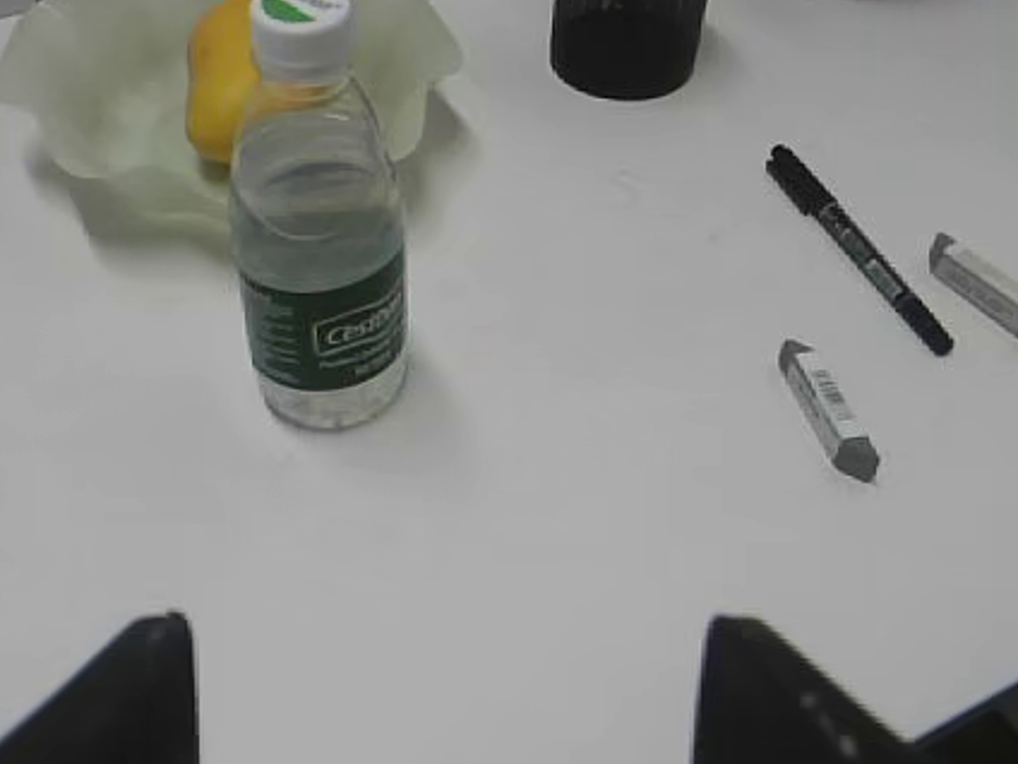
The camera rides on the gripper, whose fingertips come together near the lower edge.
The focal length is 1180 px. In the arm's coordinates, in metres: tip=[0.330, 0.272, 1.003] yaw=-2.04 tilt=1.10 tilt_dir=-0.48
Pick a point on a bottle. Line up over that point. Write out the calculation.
Bottle: pixel (325, 260)
Going straight down, the gripper lands: below the image
Gap right in the image ≈ -0.032 m
Gap up in the image ≈ 0.244 m
Image right, in the arm's axes = (cos(yaw), sin(yaw)) = (cos(-2.04), sin(-2.04)) = (-0.452, -0.892)
Image up, in the arm's axes = (-sin(yaw), cos(yaw)) = (0.892, -0.452)
Move = gap right * image right + gap up * image up = -0.032 * (-0.452, -0.892) + 0.244 * (0.892, -0.452) = (0.232, -0.082) m
New position = tip + move = (0.330, 0.272) + (0.232, -0.082) = (0.562, 0.190) m
Length of the move = sqrt(0.232^2 + (-0.082)^2) = 0.246 m
Already lined up (within 0.02 m)? 0.246 >= 0.02, so no
